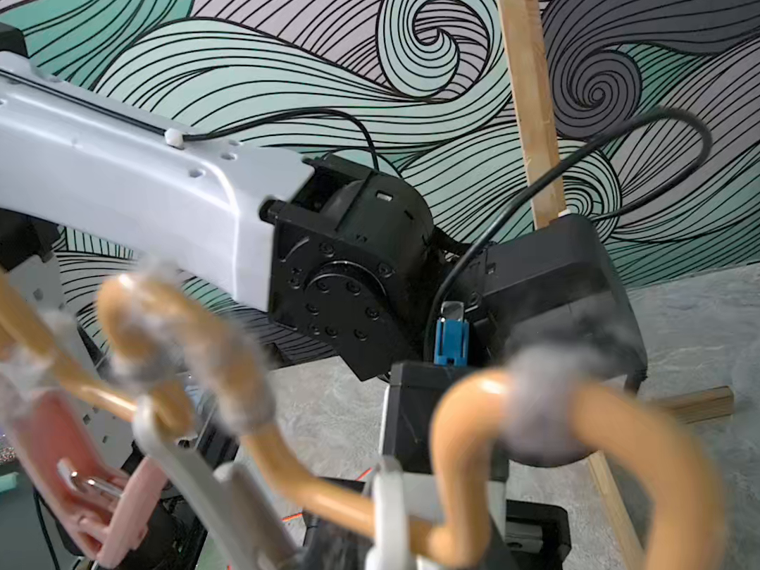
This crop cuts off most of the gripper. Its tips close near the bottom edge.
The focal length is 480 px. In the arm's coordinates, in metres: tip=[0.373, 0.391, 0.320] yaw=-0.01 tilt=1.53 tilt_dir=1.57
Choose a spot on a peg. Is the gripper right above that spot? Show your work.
Peg: at (388, 532)
Going straight down, the gripper lands at: (401, 561)
Gap right in the image ≈ 0.002 m
Gap up in the image ≈ -0.006 m (as if seen from straight overhead; perspective puts the point's pixel above the landing spot)
Image right, in the arm's axes = (cos(yaw), sin(yaw)) = (cos(-0.01), sin(-0.01)) = (1.000, -0.010)
Image up, in the arm's axes = (-sin(yaw), cos(yaw)) = (0.010, 1.000)
Move = gap right · image right + gap up · image up = 0.002 · (1.000, -0.010) + (-0.006) · (0.010, 1.000) = (0.002, -0.006) m
Target = tip + move = (0.373, 0.391) + (0.002, -0.006) = (0.375, 0.385) m
Distance to move = √(0.002² + (-0.006)²) = 0.006 m
Lined up (within 0.02 m)? 0.006 < 0.02, so yes
